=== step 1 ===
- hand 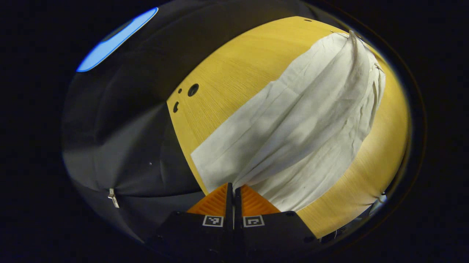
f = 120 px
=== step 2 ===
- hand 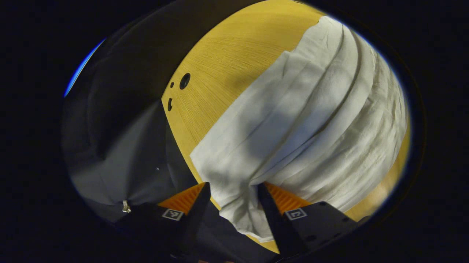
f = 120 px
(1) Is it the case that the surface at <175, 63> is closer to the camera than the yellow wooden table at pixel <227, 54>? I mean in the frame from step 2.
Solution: No
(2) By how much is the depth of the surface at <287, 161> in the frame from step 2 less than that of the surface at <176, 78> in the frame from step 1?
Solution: 29.3 centimetres
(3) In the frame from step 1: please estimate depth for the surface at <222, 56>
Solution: 36.7 centimetres
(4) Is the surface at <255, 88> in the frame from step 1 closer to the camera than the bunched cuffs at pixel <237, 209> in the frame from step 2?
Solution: No
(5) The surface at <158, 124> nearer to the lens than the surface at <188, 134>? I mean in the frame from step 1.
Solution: No
